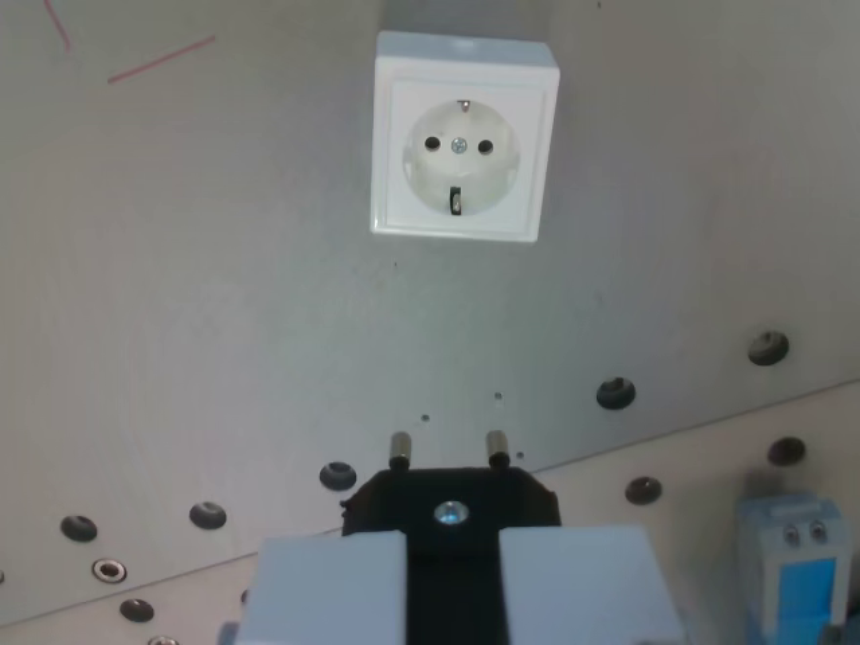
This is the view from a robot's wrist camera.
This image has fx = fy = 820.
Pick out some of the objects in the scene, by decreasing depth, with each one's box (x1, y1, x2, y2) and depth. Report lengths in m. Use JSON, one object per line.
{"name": "blue and grey device", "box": [736, 493, 852, 645], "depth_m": 0.379}
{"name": "white power socket", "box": [371, 32, 559, 242], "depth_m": 0.289}

